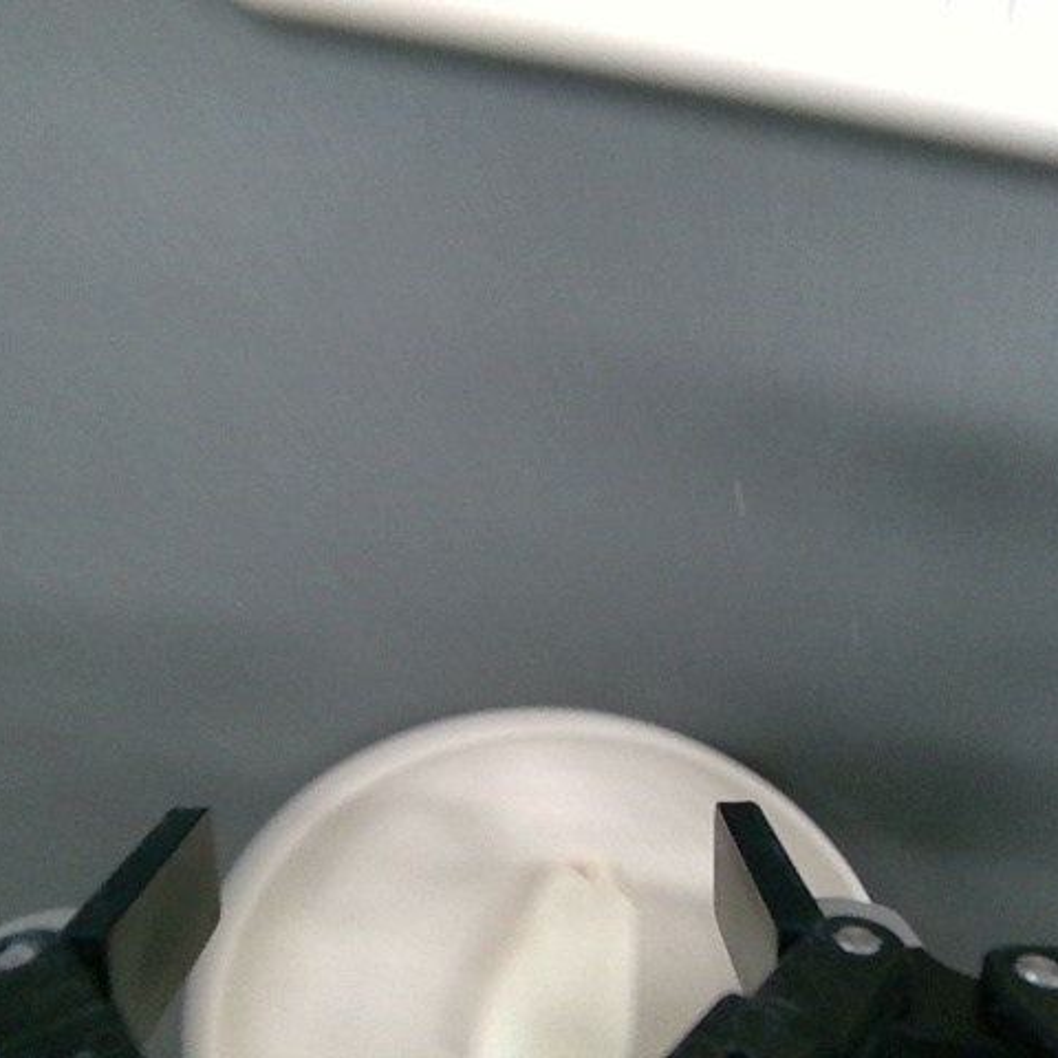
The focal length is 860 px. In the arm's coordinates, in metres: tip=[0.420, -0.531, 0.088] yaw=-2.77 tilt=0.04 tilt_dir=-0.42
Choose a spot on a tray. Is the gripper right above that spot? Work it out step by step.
Tray: at (803, 58)
Going straight down, the gripper lands at: (496, 729)
Gap right in the picture ≈ 0.090 m
Gap up in the picture ≈ 0.189 m
Picture right, in the arm's axes = (cos(yaw), sin(yaw)) = (cos(-2.77), sin(-2.77)) = (-0.932, -0.363)
Picture up, in the arm's axes = (-sin(yaw), cos(yaw)) = (0.363, -0.932)
Move = gap right · picture right + gap up · picture up = 0.090 · (-0.932, -0.363) + 0.189 · (0.363, -0.932) = (-0.015, -0.209) m
New position = tip + move = (0.420, -0.531) + (-0.015, -0.209) = (0.405, -0.740) m
Length of the move = √((-0.015)² + (-0.209)²) = 0.210 m
Lined up (within 0.02 m)? 0.210 ≥ 0.02, so no
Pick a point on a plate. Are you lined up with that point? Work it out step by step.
Plate: at (384, 860)
Going straight down, the gripper lands at: (496, 729)
Gap right in the picture ≈ -0.034 m
Gap up in the picture ≈ -0.040 m
Picture right, in the arm's axes = (cos(yaw), sin(yaw)) = (cos(-2.77), sin(-2.77)) = (-0.932, -0.363)
Picture up, in the arm's axes = (-sin(yaw), cos(yaw)) = (0.363, -0.932)
Move = gap right · picture right + gap up · picture up = -0.034 · (-0.932, -0.363) + (-0.040) · (0.363, -0.932) = (0.017, 0.050) m
New position = tip + move = (0.420, -0.531) + (0.017, 0.050) = (0.437, -0.481) m
Length of the move = √(0.017² + 0.050²) = 0.053 m
Lined up (within 0.02 m)? 0.053 ≥ 0.02, so no
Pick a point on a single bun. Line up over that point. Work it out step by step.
Single bun: at (560, 959)
Going straight down, the gripper lands at: (496, 729)
Gap right in the picture ≈ 0.018 m
Gap up in the picture ≈ -0.069 m
Picture right, in the arm's axes = (cos(yaw), sin(yaw)) = (cos(-2.77), sin(-2.77)) = (-0.932, -0.363)
Picture up, in the arm's axes = (-sin(yaw), cos(yaw)) = (0.363, -0.932)
Move = gap right · picture right + gap up · picture up = 0.018 · (-0.932, -0.363) + (-0.069) · (0.363, -0.932) = (-0.042, 0.058) m
New position = tip + move = (0.420, -0.531) + (-0.042, 0.058) = (0.378, -0.473) m
Length of the move = √((-0.042)² + 0.058²) = 0.072 m
Already lined up (within 0.02 m)? 0.072 ≥ 0.02, so no
